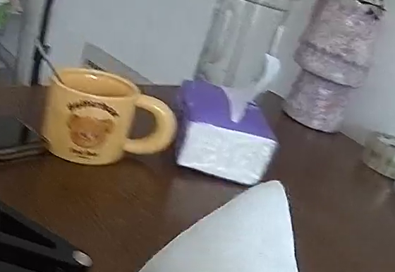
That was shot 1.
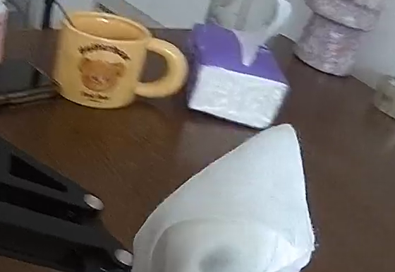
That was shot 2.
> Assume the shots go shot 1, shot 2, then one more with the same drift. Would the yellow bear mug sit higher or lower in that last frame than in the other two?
higher
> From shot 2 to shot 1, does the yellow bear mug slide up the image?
no
